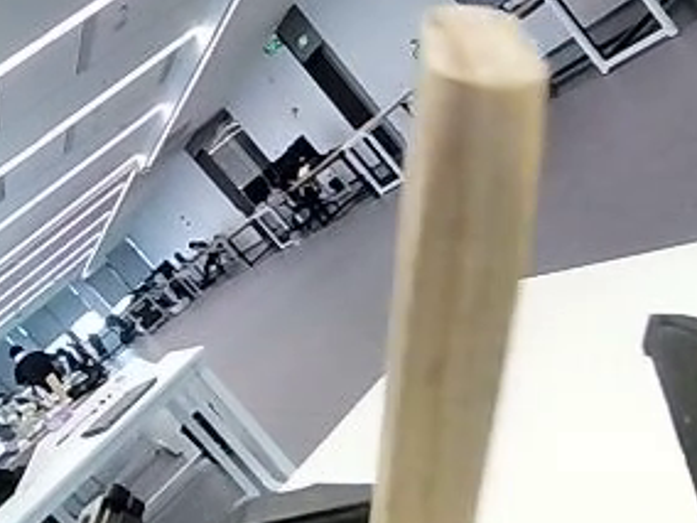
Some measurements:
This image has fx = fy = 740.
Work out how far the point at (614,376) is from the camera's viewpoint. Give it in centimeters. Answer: roughly 50.6 cm
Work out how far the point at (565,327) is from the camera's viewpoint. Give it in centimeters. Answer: roughly 62.5 cm
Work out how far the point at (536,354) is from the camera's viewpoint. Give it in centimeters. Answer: roughly 61.8 cm
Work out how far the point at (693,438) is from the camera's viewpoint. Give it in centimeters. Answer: roughly 8.9 cm
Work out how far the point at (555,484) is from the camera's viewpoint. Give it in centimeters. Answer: roughly 45.2 cm
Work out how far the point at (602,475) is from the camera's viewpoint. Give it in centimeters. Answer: roughly 42.9 cm
